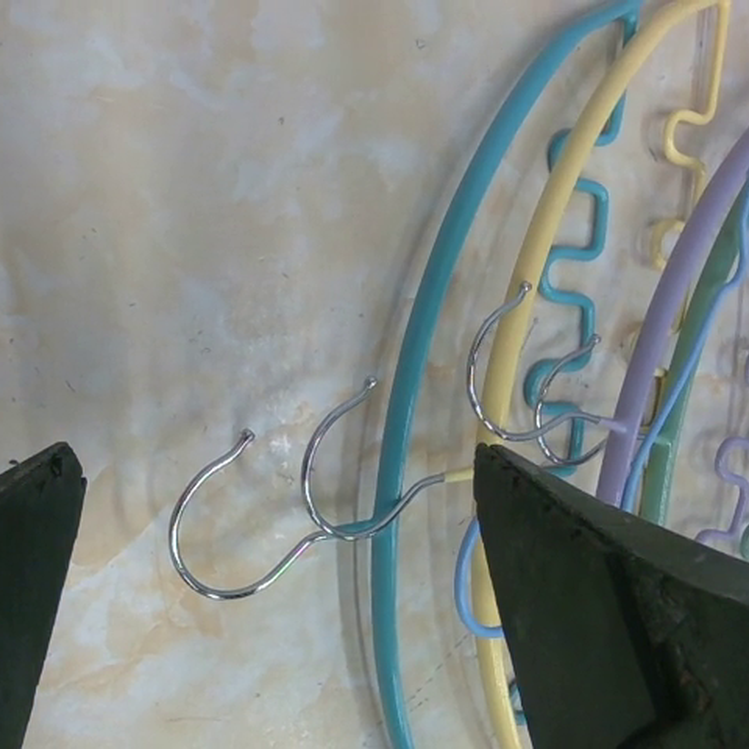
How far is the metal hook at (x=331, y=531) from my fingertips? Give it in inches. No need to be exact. 3
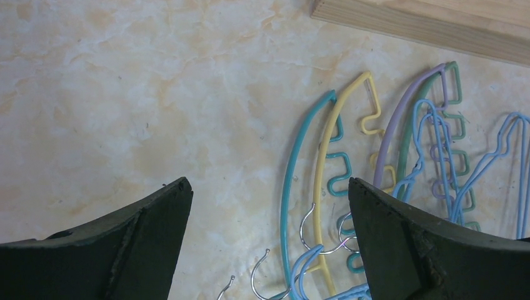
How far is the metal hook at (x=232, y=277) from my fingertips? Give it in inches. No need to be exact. 7
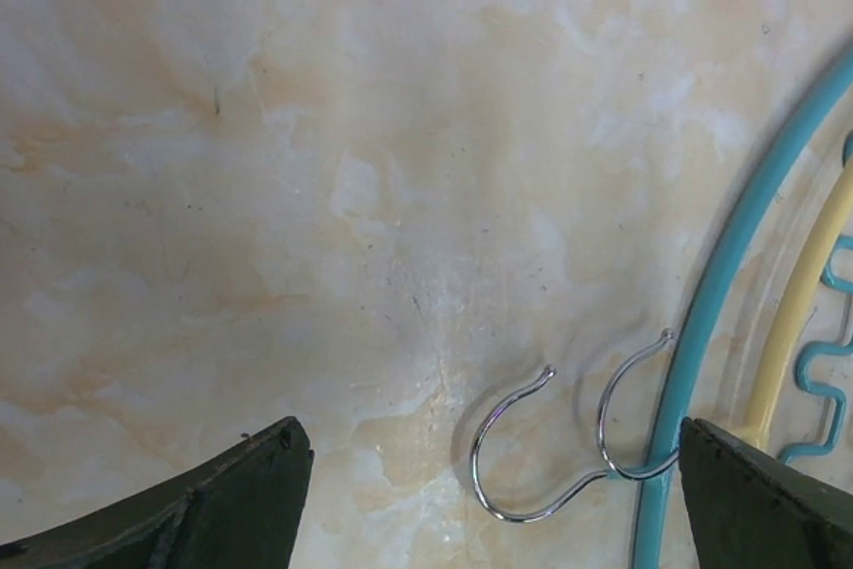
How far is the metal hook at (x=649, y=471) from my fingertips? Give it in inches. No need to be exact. 5
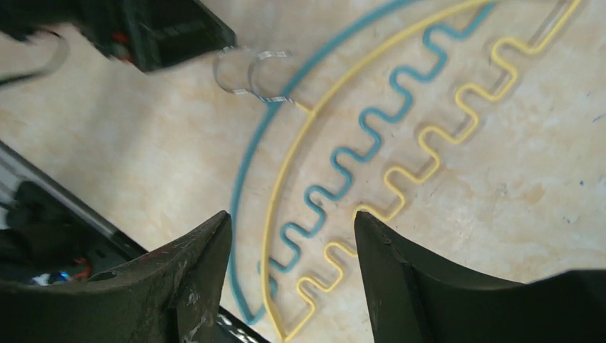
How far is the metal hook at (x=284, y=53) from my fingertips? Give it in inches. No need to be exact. 9
